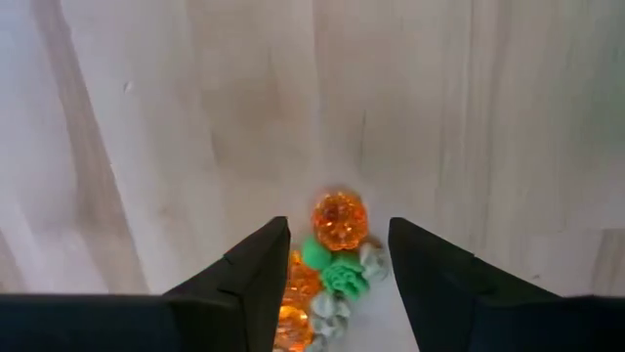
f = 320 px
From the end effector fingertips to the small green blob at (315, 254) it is 3.3 centimetres.
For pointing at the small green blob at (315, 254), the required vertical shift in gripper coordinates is down.
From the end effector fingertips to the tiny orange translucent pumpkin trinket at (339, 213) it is 2.5 centimetres.
